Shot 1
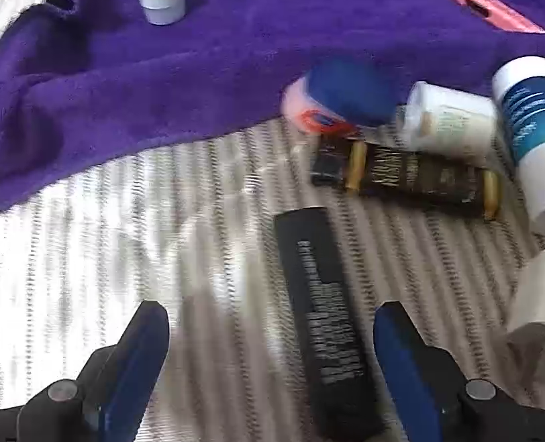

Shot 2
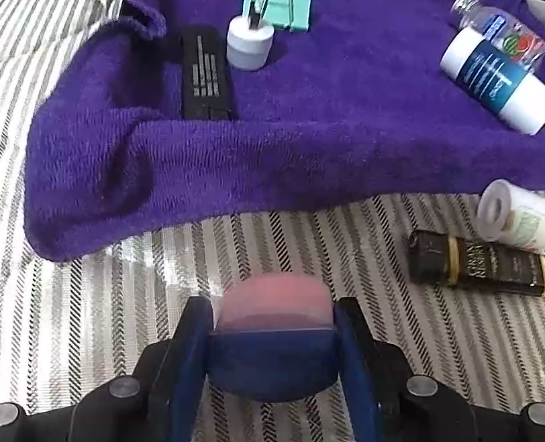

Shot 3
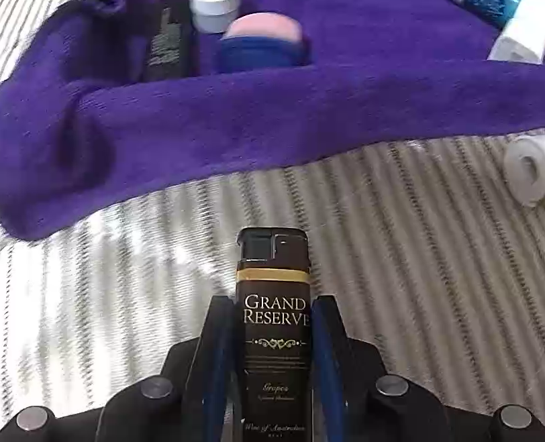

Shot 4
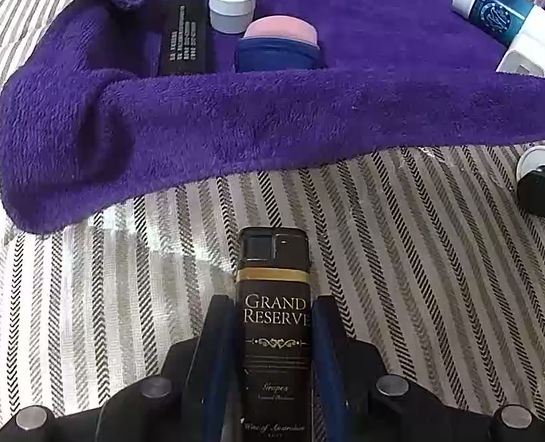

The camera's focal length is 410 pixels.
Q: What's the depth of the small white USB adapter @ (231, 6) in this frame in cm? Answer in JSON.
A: {"estimate_cm": 17.6}
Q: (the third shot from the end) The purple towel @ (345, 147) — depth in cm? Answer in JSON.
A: {"estimate_cm": 14.8}
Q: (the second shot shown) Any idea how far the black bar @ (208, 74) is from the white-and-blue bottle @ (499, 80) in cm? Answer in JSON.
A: {"estimate_cm": 16.5}
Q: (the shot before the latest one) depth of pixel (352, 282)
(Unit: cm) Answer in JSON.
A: {"estimate_cm": 13.6}
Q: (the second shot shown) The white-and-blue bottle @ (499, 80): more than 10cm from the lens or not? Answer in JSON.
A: {"estimate": true}
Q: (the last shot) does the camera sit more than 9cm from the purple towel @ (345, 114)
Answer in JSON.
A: {"estimate": true}
